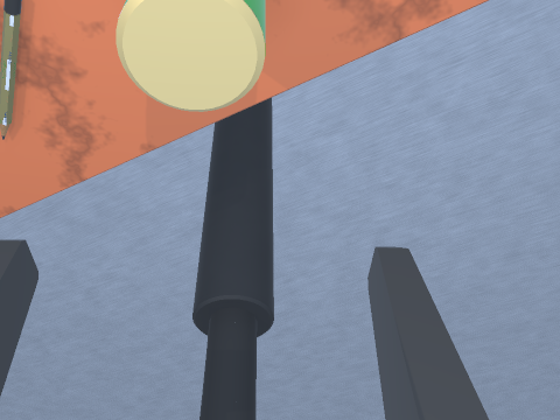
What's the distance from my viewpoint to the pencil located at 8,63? ~38 cm
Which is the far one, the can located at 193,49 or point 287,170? Point 287,170
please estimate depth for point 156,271 ~167 cm
